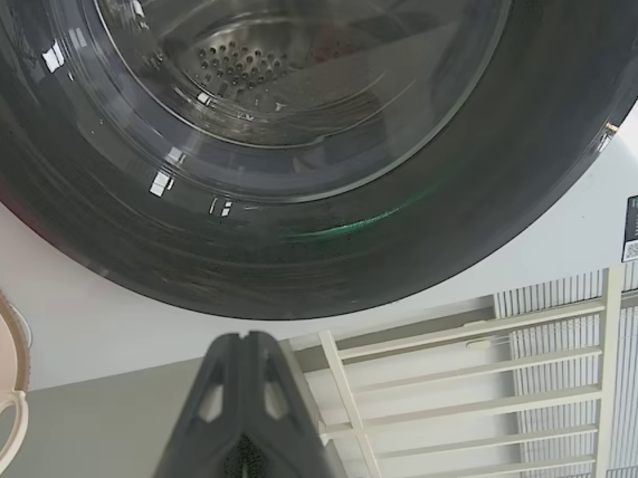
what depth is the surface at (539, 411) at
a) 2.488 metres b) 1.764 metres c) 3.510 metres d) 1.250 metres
b
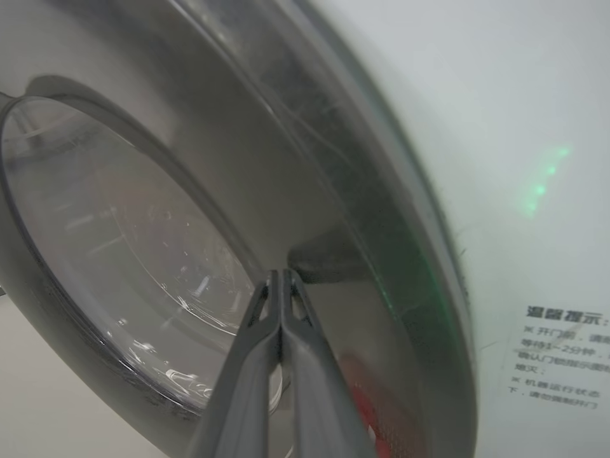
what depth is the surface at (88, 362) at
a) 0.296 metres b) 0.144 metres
a
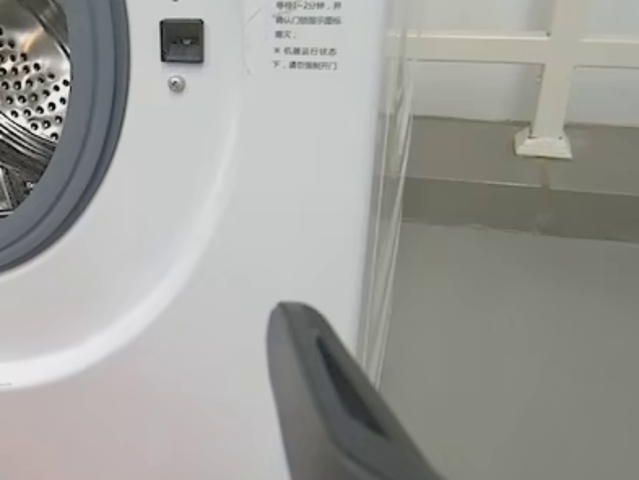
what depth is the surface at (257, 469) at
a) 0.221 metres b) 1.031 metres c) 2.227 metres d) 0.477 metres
d
